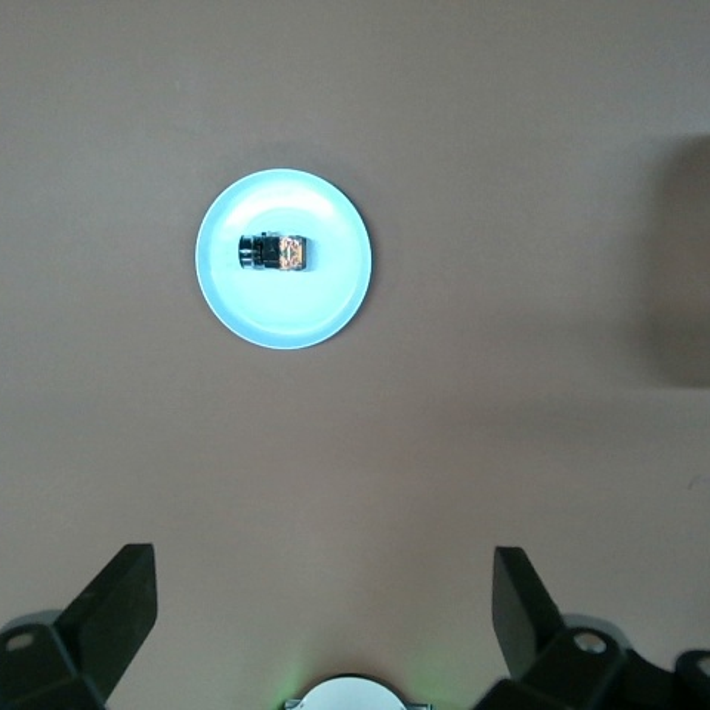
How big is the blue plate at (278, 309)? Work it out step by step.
Actual size ≈ 18.6 cm
Edges: (283, 169), (283, 348)
Size in pixels = 348 - 169 = 179 px
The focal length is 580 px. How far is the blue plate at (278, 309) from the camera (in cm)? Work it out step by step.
Depth = focal length × actual size / size in pixels = 580 × 18.6 / 179 = 60.3 cm
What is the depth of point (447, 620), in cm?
68.9
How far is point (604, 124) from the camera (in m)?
0.565
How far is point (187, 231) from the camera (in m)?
0.617
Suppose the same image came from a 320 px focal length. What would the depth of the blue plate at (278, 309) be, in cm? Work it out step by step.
Depth = focal length × actual size / size in pixels = 320 × 18.6 / 179 = 33.3 cm
